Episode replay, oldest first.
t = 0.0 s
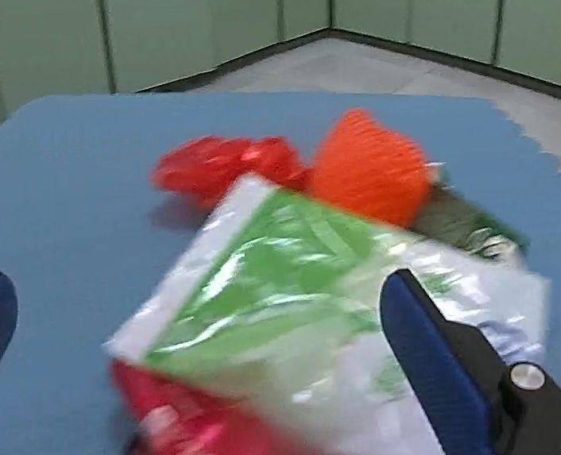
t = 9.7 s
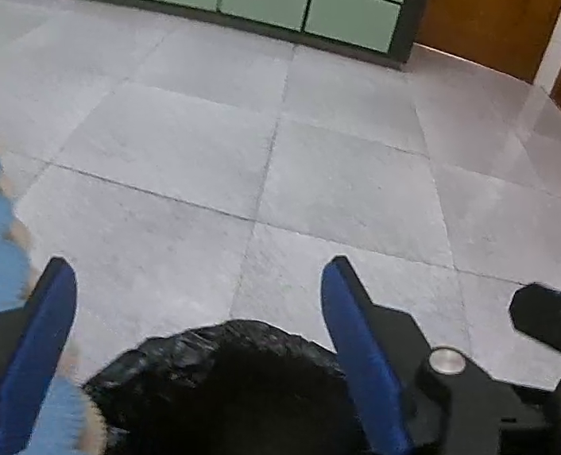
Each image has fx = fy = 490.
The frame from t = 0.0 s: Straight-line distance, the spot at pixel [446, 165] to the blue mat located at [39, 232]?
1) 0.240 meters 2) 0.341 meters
2
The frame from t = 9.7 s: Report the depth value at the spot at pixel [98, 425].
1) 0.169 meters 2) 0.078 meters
1
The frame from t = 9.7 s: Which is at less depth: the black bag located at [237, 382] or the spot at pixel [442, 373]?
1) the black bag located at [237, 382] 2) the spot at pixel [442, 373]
2
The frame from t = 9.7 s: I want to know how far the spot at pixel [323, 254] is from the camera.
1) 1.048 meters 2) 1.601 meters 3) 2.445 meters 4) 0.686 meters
1
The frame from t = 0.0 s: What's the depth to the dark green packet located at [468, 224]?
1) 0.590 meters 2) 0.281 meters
2
